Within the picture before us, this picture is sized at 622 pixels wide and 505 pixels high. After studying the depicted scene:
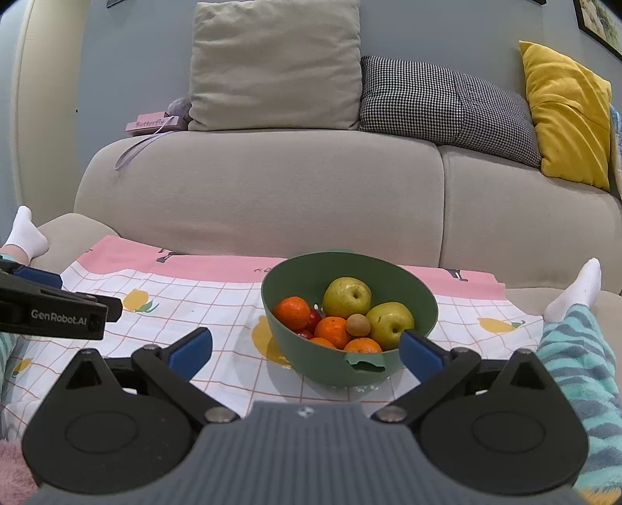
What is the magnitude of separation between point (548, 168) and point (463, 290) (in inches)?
17.23

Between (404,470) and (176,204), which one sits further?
(176,204)

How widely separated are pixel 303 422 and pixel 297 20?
74.5 cm

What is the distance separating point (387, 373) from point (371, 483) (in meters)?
0.246

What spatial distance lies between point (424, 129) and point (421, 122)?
0.056ft

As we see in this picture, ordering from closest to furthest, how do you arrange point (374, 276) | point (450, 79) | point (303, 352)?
point (303, 352) → point (374, 276) → point (450, 79)

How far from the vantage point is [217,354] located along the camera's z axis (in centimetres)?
34.7

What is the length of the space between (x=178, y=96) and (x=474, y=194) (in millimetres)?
834

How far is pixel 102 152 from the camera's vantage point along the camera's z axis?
2.118 ft

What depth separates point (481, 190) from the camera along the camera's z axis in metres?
0.548

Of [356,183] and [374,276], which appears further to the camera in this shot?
[356,183]

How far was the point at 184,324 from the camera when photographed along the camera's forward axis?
393 mm

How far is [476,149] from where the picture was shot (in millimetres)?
571

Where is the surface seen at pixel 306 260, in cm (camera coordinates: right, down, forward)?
(0.0, -0.1, 39.1)

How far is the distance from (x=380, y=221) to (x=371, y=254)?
0.229ft

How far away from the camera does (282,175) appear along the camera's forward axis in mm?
580

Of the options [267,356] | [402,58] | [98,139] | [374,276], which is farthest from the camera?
[98,139]

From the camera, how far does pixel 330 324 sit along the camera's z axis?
1.124ft

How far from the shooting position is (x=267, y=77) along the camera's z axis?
1.834 feet

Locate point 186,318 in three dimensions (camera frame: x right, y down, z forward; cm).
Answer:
(-18.0, 8.6, 40.4)

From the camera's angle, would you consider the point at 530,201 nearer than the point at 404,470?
No

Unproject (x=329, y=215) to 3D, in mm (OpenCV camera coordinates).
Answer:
(47, -92, 580)

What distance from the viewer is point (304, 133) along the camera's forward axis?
23.45 inches
